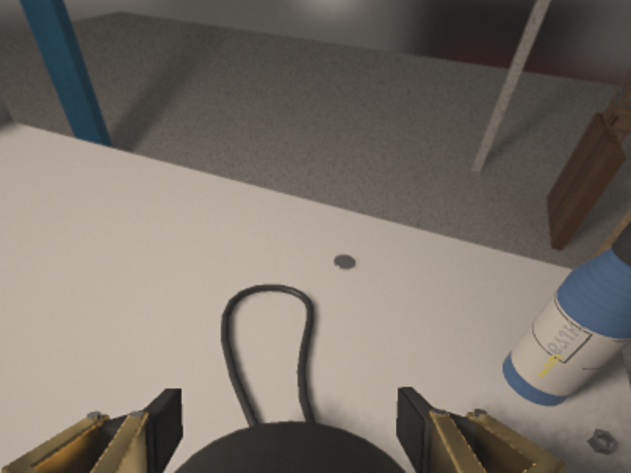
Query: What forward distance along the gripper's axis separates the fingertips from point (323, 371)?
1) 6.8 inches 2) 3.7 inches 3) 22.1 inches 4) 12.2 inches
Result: 2
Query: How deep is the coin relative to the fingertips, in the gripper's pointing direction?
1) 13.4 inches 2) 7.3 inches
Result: 2
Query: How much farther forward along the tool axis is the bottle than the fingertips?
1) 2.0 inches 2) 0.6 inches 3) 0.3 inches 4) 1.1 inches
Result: 4
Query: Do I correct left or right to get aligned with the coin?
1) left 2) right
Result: 2
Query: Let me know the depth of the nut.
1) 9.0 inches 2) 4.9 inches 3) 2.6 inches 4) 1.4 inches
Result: 1
